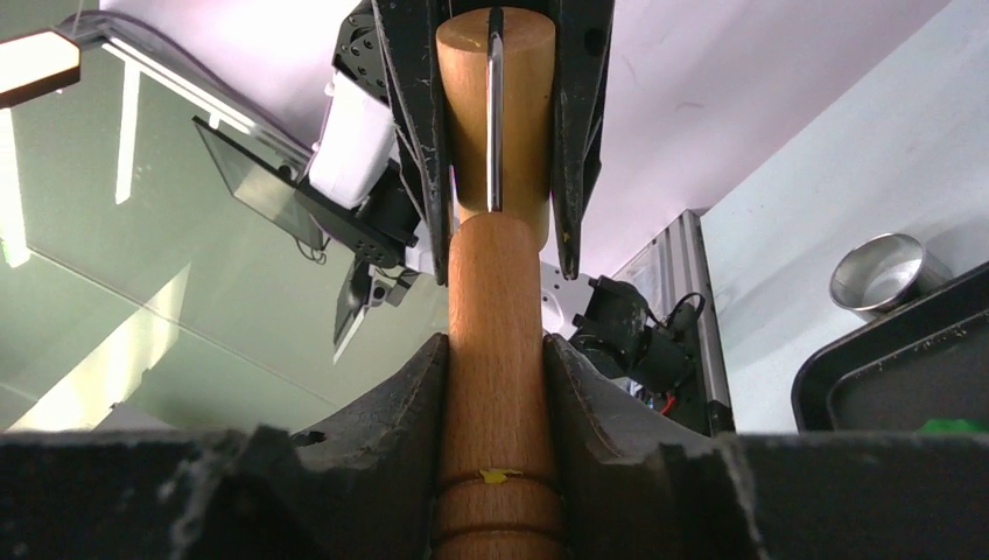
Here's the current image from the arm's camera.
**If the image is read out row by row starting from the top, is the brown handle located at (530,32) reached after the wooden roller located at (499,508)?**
no

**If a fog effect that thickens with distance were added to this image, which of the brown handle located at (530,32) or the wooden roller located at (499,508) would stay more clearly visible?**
the wooden roller

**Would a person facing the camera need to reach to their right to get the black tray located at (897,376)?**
no

